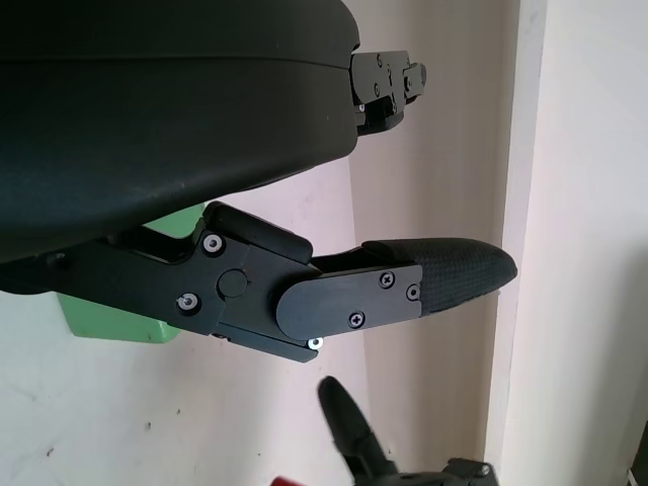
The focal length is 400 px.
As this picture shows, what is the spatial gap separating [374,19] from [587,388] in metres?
0.581

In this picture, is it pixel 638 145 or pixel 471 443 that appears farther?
pixel 471 443

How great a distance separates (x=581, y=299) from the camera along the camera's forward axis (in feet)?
1.698

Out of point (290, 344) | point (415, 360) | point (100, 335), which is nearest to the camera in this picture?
point (290, 344)

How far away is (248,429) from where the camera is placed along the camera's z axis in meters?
0.275

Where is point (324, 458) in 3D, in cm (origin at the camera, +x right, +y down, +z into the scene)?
(0.1, 22.9, 41.2)

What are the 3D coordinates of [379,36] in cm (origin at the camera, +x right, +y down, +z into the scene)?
(7.0, -25.3, 49.5)

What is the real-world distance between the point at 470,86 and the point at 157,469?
498 mm

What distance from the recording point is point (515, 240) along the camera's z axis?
477 mm

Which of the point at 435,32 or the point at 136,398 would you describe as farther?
the point at 435,32

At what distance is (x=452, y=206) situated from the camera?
54.3 cm

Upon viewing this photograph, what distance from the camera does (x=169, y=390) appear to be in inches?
8.04

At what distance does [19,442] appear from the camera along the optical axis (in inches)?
5.38

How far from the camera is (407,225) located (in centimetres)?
56.5

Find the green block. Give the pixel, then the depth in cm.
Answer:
(110, 318), 14.7 cm

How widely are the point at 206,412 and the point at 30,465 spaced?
0.101 metres

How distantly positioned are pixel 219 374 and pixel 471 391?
1.653 ft

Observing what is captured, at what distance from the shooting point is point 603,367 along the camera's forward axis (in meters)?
0.543
